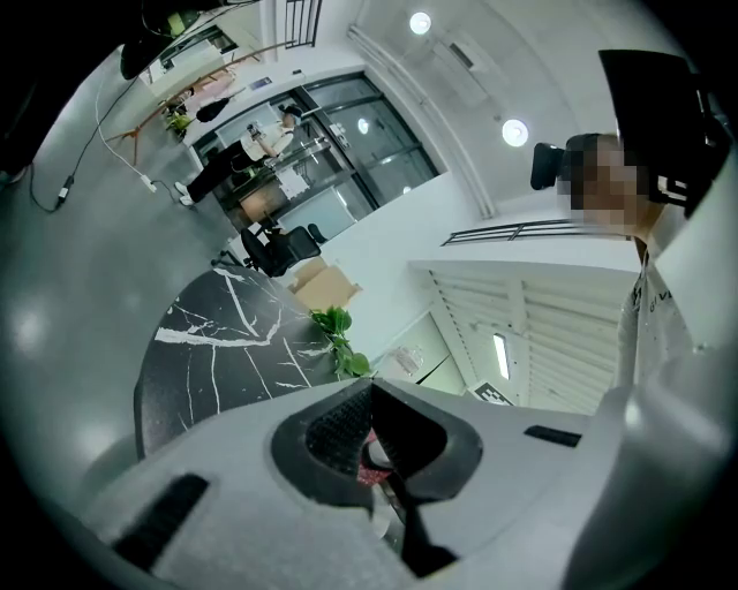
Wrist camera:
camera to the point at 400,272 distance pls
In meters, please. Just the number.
3.27
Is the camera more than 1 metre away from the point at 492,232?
Yes.
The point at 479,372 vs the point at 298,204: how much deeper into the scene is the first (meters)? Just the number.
1.02
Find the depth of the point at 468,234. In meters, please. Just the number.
3.06
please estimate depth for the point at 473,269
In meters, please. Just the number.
2.02
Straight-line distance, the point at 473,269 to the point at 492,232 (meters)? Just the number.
1.20
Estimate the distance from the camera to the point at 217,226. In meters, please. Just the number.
1.99
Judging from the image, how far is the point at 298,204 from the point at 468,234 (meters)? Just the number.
3.31
